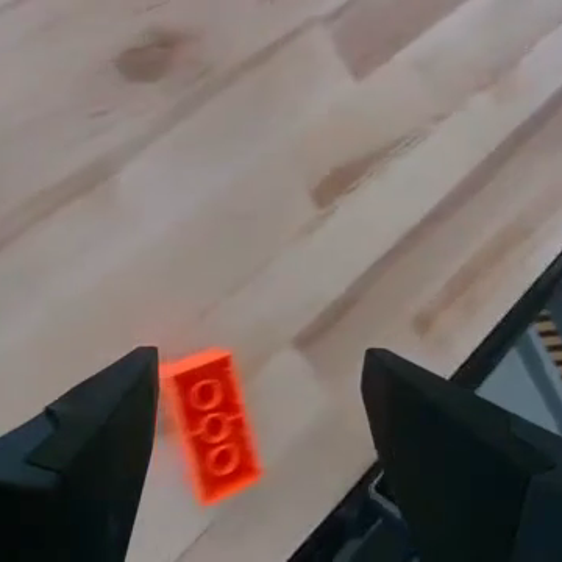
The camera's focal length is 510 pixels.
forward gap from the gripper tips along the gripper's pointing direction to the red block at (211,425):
9.6 centimeters
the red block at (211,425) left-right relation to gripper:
left
